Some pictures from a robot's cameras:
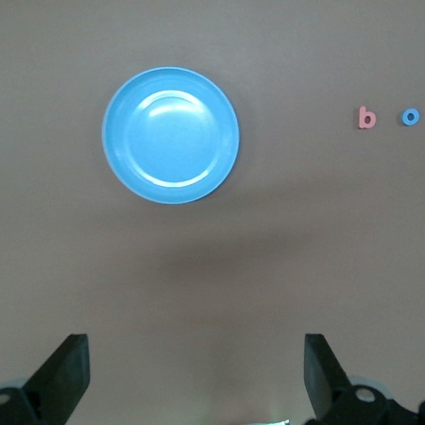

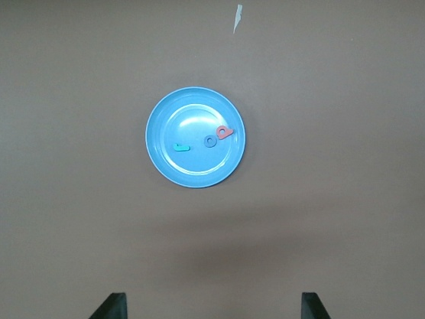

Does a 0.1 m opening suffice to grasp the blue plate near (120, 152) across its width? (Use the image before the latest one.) nope
